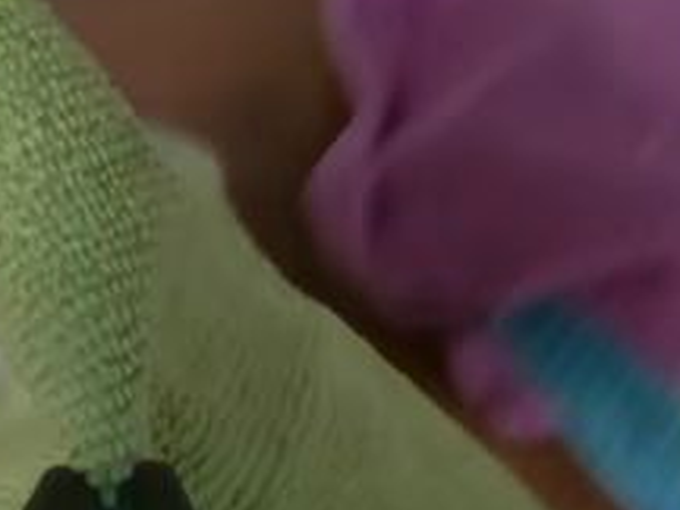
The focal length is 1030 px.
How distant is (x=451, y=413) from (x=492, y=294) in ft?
0.18

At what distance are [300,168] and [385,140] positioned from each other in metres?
0.05

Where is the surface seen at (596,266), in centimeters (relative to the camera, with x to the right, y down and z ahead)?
(7.7, 0.3, 34.8)

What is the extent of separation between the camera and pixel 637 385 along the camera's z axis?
0.38 meters

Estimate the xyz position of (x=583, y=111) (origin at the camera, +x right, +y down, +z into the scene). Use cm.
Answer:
(7.6, -4.7, 35.2)

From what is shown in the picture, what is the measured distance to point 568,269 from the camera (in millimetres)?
352

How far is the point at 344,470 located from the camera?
0.14 meters

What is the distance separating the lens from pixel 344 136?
39.3 centimetres

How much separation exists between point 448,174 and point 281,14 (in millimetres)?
131

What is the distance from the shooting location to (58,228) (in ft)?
0.34

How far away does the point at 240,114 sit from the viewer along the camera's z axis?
0.43m

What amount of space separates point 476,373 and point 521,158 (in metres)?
0.08

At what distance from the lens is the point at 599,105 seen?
0.35 metres

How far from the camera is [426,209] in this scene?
1.213 ft

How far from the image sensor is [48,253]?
0.339 feet

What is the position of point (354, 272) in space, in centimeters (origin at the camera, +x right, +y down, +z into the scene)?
(0.4, 0.6, 40.0)
